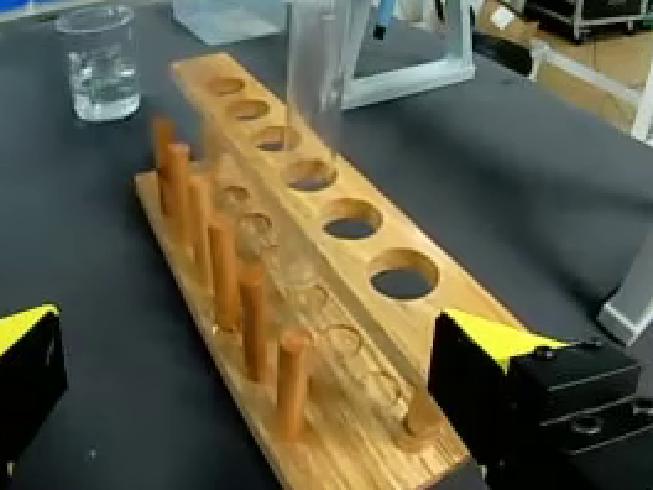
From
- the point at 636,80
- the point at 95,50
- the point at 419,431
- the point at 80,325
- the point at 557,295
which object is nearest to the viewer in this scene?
the point at 419,431

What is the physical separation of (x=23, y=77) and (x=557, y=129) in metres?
0.519

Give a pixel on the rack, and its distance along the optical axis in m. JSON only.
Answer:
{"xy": [312, 300], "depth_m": 0.244}

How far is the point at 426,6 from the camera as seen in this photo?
2.757 m

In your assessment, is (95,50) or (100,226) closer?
(100,226)

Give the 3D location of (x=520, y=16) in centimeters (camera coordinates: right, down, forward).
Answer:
(87.3, -93.4, 199.6)

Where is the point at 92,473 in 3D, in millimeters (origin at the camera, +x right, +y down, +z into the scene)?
(-87, 97, 181)

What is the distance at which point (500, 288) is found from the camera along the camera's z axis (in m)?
0.274

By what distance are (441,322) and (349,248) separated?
5.5 centimetres

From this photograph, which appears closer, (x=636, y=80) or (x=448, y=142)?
(x=448, y=142)

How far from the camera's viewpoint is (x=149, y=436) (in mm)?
199

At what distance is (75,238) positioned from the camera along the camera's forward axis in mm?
283

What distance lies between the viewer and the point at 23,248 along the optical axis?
0.273 m

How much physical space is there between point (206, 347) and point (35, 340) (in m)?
0.147

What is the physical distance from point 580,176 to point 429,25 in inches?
106.55

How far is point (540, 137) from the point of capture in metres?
0.397

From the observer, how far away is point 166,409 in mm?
210

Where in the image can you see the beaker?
(100, 63)

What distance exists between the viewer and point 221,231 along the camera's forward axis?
0.650ft
